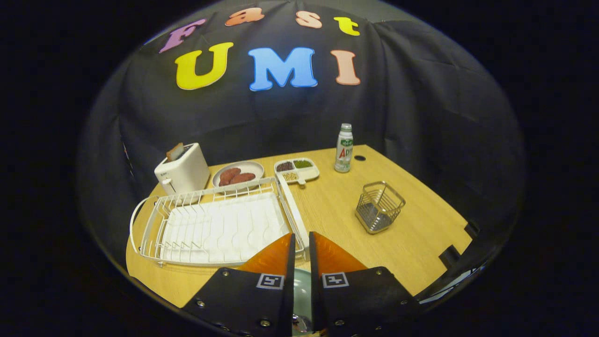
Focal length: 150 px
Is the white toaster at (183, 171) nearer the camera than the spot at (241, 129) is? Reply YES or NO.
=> YES
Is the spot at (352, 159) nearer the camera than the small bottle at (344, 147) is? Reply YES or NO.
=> NO
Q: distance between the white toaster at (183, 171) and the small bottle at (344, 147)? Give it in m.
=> 0.531m
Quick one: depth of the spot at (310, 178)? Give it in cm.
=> 52.4cm
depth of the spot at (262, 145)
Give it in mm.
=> 773mm
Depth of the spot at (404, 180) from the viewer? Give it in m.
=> 0.498m
